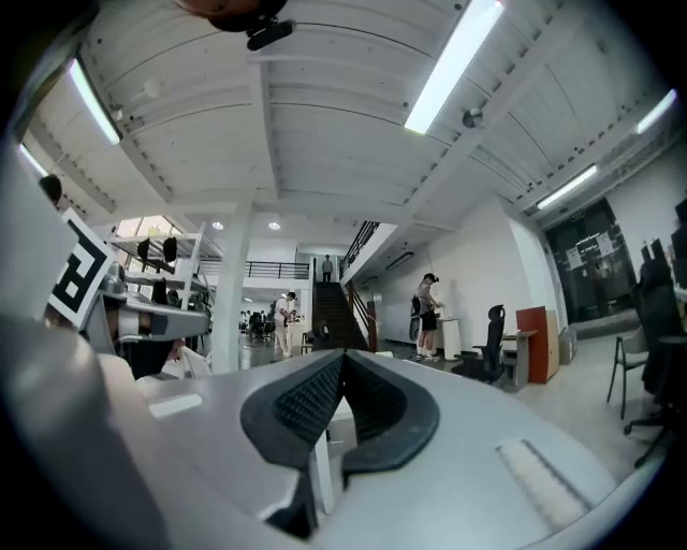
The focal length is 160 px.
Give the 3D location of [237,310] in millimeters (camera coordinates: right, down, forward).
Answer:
(-1296, 489, 1655)

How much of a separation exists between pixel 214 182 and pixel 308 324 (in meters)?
3.181

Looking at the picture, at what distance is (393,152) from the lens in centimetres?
157.7

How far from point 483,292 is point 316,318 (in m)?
3.404

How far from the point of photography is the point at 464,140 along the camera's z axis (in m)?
1.219

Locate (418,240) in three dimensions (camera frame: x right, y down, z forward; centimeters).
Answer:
(166.5, -69.8, 358.3)

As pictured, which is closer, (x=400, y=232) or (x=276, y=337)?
(x=400, y=232)

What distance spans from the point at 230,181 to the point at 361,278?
4455 millimetres

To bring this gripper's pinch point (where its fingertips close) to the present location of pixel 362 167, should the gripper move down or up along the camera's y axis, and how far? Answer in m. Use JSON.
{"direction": "up", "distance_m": 1.333}

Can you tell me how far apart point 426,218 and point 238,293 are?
3.095 m

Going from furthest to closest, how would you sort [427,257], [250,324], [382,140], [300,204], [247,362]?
[250,324], [427,257], [247,362], [300,204], [382,140]

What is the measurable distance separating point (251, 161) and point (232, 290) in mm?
1531

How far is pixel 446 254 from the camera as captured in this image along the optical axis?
10.034ft

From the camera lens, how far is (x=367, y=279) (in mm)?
5372

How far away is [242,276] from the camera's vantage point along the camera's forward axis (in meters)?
1.786

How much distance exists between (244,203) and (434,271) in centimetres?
378.5

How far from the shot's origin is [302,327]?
140.57 inches

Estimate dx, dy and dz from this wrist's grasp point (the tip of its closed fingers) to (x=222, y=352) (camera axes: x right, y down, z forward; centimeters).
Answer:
(-130.6, 82.4, 122.5)

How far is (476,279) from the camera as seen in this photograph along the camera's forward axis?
2.358m

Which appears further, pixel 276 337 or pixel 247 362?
pixel 276 337

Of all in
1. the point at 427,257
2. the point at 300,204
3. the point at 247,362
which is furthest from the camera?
the point at 427,257

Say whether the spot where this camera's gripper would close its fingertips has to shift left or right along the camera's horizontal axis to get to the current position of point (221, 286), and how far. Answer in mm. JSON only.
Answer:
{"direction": "left", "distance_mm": 1407}

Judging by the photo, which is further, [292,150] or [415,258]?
[415,258]

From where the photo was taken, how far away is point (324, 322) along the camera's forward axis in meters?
1.495

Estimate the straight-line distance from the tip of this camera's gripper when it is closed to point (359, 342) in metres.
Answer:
4.251

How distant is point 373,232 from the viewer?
3.877m

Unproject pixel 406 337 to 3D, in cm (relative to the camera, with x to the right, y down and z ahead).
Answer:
(164.2, 190.7, 415.1)
